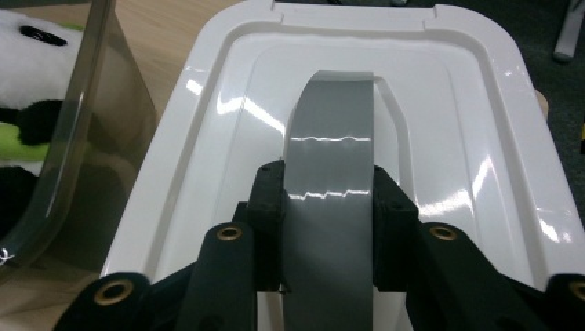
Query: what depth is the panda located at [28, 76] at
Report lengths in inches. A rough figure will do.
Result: 7 in
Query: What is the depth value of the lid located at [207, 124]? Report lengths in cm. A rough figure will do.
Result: 14 cm
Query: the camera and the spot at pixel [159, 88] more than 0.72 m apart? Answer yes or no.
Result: No
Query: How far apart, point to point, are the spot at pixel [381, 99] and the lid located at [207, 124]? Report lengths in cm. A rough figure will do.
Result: 8 cm
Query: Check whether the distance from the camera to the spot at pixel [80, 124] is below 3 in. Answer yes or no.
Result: No
